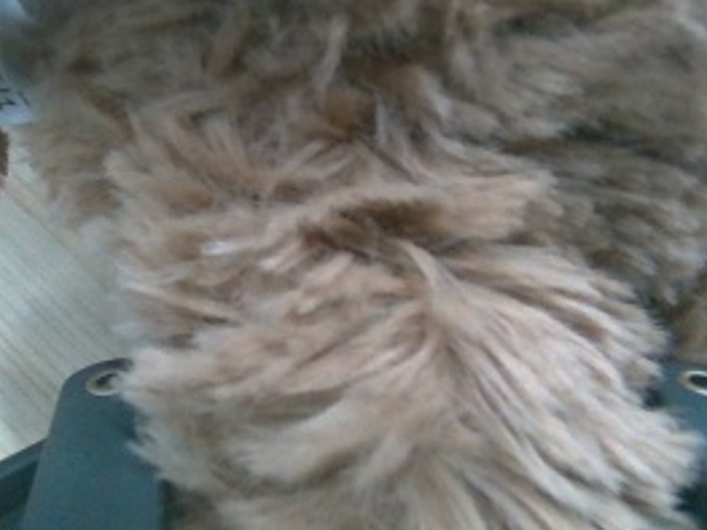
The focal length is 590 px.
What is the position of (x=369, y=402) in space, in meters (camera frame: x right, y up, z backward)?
(0.002, -0.015, -0.065)

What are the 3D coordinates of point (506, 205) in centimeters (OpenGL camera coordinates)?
(1.8, 0.7, -7.0)

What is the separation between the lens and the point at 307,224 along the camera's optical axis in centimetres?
6.9

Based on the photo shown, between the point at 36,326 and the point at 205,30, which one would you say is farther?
the point at 36,326

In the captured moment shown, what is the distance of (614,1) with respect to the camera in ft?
0.219

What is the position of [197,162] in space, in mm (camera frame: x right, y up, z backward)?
(-19, 13, -72)

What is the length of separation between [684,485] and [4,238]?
17.1 cm

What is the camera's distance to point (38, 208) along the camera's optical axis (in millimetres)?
171

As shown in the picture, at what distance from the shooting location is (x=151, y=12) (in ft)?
0.235

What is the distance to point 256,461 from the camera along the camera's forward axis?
6.4cm

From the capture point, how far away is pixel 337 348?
66 mm

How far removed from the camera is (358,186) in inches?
2.76

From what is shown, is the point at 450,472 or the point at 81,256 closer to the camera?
the point at 450,472

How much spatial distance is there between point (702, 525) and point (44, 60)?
0.096 metres

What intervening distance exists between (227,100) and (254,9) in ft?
0.038

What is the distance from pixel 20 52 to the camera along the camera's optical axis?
76mm

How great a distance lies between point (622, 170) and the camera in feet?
0.242

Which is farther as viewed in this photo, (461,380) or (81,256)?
(81,256)

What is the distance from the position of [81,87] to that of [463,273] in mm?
55

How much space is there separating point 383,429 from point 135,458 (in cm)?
2.8
